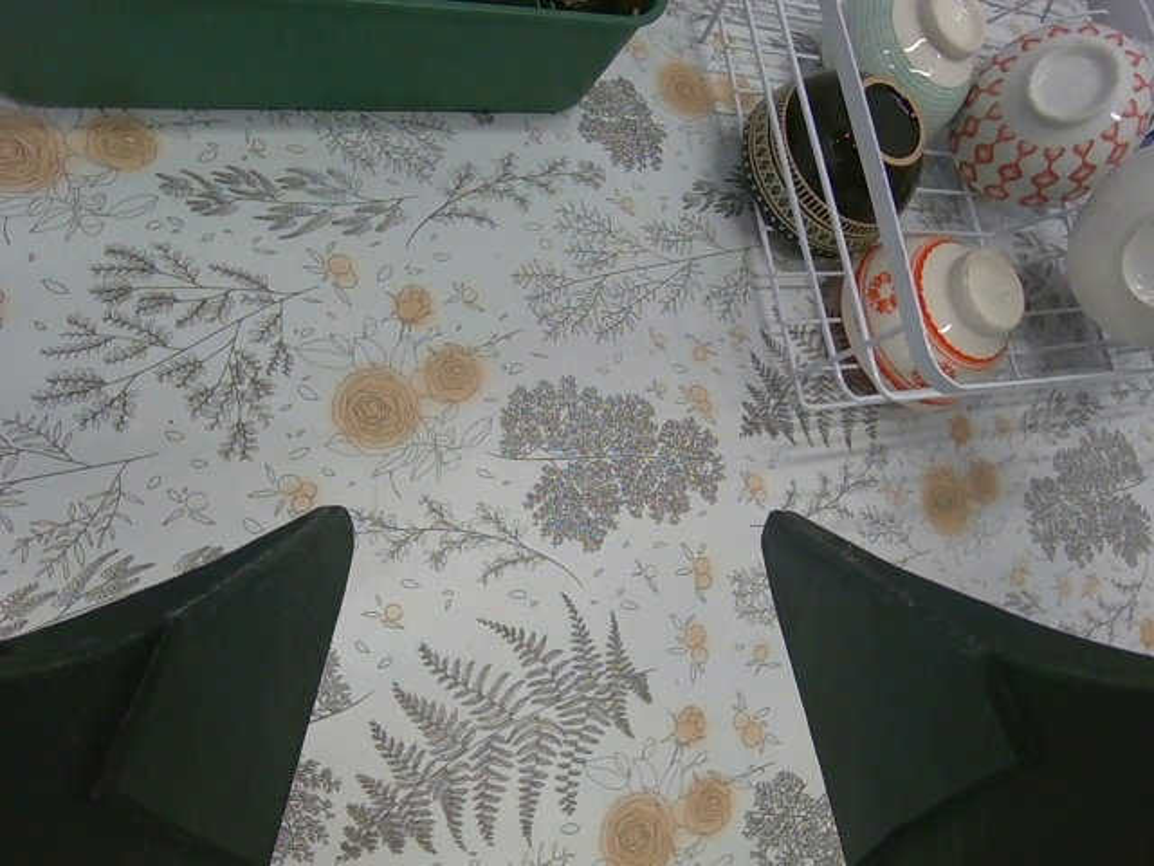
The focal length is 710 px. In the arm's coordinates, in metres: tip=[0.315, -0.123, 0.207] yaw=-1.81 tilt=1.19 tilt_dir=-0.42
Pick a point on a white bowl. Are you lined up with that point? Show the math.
White bowl: pixel (1111, 239)
Where the gripper would land if it went straight down: (388, 583)
Error right in the picture: about 0.362 m
Error up in the picture: about 0.192 m
Picture right, in the arm's axes = (cos(yaw), sin(yaw)) = (cos(-1.81), sin(-1.81)) = (-0.237, -0.972)
Picture up, in the arm's axes = (-sin(yaw), cos(yaw)) = (0.972, -0.237)
Move = error right * picture right + error up * picture up = 0.362 * (-0.237, -0.972) + 0.192 * (0.972, -0.237) = (0.101, -0.397) m
Goal = tip + move = (0.315, -0.123) + (0.101, -0.397) = (0.416, -0.520) m
Length of the move = sqrt(0.101^2 + (-0.397)^2) = 0.410 m
Lined up (within 0.02 m)? 0.410 >= 0.02, so no
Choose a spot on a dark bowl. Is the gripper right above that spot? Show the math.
Dark bowl: pixel (898, 127)
Where the gripper would land if it went straight down: (388, 583)
Error right in the picture: about 0.244 m
Error up in the picture: about 0.250 m
Picture right, in the arm's axes = (cos(yaw), sin(yaw)) = (cos(-1.81), sin(-1.81)) = (-0.237, -0.972)
Picture up, in the arm's axes = (-sin(yaw), cos(yaw)) = (0.972, -0.237)
Move = error right * picture right + error up * picture up = 0.244 * (-0.237, -0.972) + 0.250 * (0.972, -0.237) = (0.185, -0.296) m
Goal = tip + move = (0.315, -0.123) + (0.185, -0.296) = (0.500, -0.419) m
Length of the move = sqrt(0.185^2 + (-0.296)^2) = 0.349 m
Lined up (within 0.02 m)? 0.349 >= 0.02, so no
